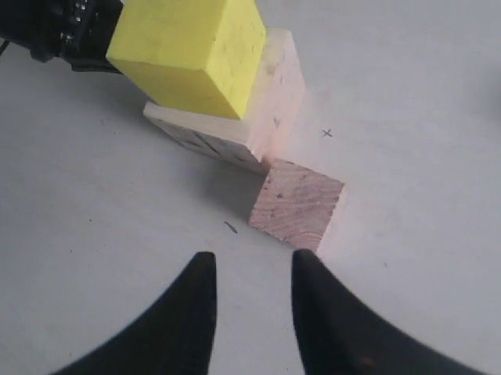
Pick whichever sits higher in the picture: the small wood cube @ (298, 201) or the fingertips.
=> the small wood cube @ (298, 201)
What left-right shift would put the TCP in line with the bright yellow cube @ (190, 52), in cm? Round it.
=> left 3
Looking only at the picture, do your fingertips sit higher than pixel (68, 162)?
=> no
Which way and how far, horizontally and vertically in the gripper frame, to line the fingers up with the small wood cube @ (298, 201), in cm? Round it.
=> right 3 / down 3
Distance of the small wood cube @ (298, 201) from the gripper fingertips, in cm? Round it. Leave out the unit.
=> 13
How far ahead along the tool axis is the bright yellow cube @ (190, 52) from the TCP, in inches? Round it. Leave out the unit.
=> 4
